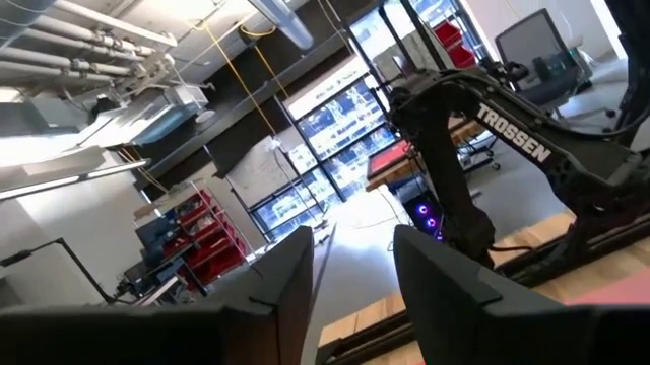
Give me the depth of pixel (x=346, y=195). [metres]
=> ~4.763 m
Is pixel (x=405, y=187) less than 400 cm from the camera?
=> yep
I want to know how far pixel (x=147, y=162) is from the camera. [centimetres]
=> ~493.7 cm
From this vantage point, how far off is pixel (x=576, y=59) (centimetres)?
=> ~267.9 cm
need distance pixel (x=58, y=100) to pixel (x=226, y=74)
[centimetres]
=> ~205.3 cm
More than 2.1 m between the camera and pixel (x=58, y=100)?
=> yep
